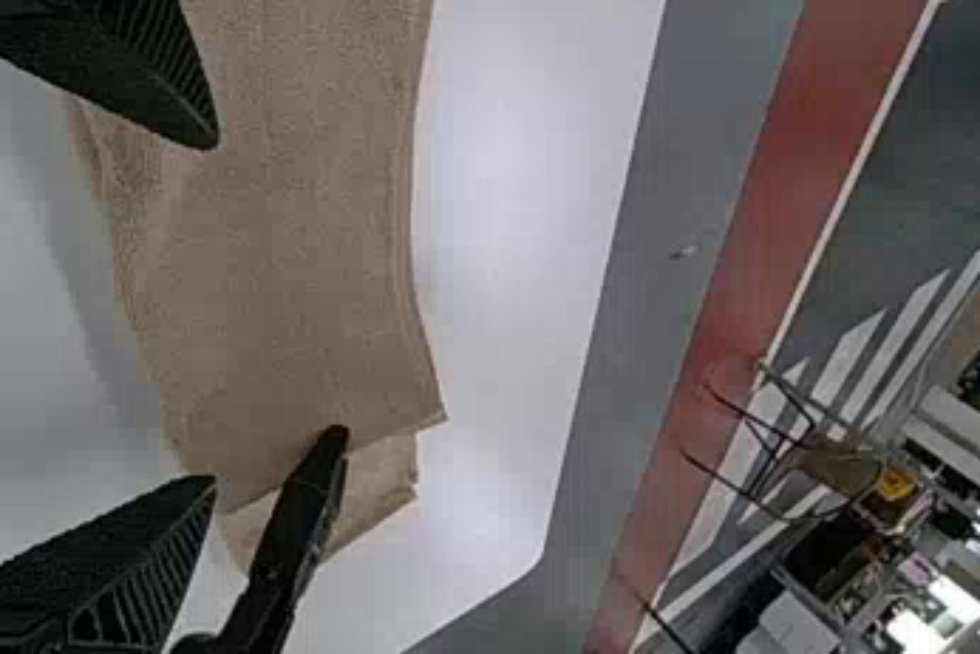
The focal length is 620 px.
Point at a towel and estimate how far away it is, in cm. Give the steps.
Position in the image: (261, 222)
Endpoints: (118, 256), (409, 248)
Apparent span = √((409 - 118)² + (256 - 248)²) = 291 px
Real span ≈ 16.0 cm
Distance = focal length · real span / apparent span = 620 · 16.0 / 291 = 34.1 cm
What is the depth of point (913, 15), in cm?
230.2
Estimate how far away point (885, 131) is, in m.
2.728
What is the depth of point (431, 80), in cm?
35.9
